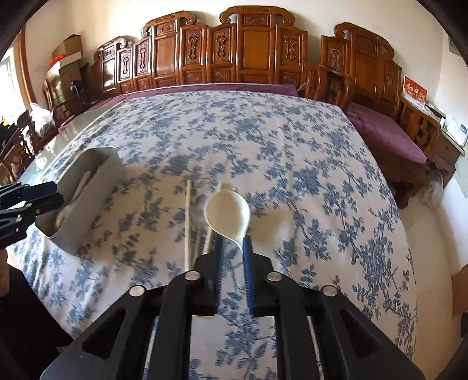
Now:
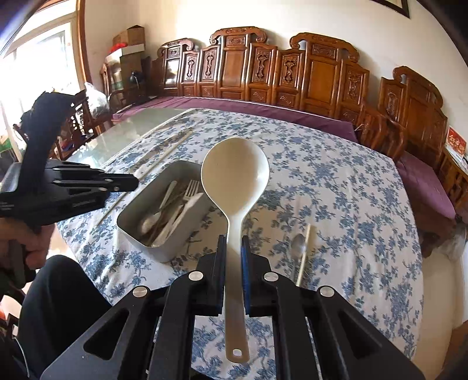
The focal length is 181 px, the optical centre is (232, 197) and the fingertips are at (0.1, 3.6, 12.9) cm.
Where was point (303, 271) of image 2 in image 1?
[211, 240]
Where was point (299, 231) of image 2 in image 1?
[207, 192]
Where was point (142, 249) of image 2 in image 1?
[54, 243]
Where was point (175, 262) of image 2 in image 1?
[81, 251]
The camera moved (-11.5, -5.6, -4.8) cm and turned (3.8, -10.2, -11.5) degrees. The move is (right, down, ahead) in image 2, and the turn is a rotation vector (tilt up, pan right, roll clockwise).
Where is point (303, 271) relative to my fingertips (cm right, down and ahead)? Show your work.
Same point in image 1: (211, 240)
Lens distortion: too large to triangulate
Depth ≈ 26.3 cm
Right of the camera ≈ 11.6 cm
Down from the camera ≈ 12.3 cm
From the fingertips = (right, down, depth) - fingertips = (11.6, 12.3, 26.3) - (0.1, 3.6, 12.9) = (11.5, 8.7, 13.4) cm
Between the fingers? no
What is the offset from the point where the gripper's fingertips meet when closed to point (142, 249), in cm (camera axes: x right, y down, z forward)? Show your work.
Same point in image 1: (54, 243)
Lens distortion: too large to triangulate
Depth ≈ 27.1 cm
Right of the camera ≈ -15.4 cm
Down from the camera ≈ 8.8 cm
From the fingertips = (right, down, depth) - fingertips = (-15.4, 8.8, 27.1) - (0.1, 3.6, 12.9) = (-15.5, 5.2, 14.2) cm
Between the fingers? no
